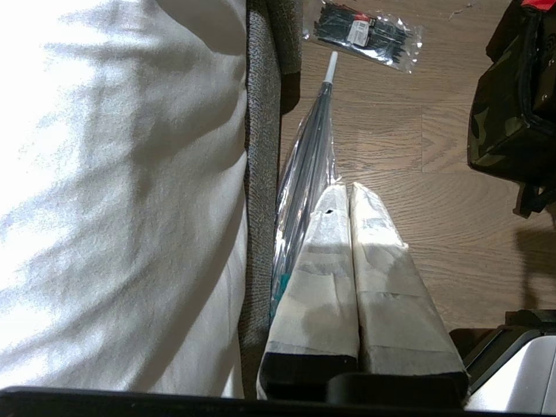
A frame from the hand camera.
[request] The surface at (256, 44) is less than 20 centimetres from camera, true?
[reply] Nope.
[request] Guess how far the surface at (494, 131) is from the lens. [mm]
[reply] 578 millimetres.
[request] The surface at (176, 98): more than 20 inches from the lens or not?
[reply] Nope.
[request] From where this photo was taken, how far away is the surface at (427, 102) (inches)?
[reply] 28.1 inches.
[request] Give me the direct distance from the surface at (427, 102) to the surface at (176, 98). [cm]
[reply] 62.7 centimetres.
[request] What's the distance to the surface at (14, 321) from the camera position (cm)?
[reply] 13.2 centimetres.
